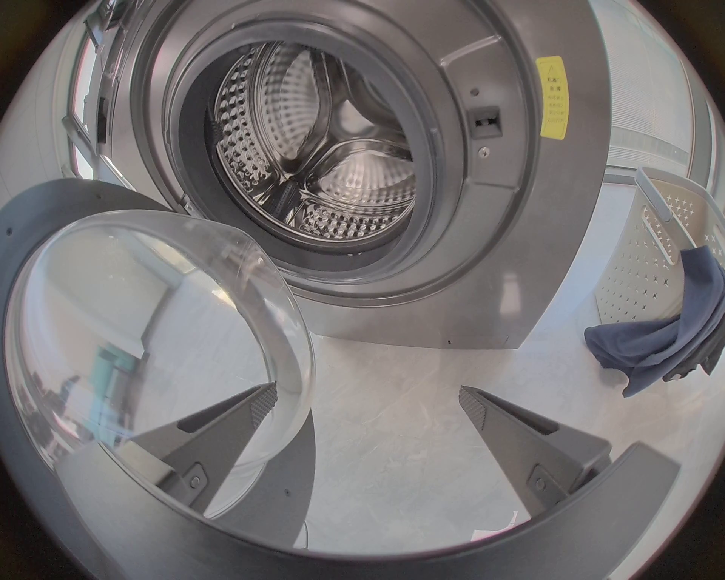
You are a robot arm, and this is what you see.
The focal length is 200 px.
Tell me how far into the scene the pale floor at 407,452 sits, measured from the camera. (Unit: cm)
35.8cm
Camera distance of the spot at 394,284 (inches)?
11.0in
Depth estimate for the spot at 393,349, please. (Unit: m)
0.522m
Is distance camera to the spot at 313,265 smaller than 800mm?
Yep
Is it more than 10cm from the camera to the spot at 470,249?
Yep
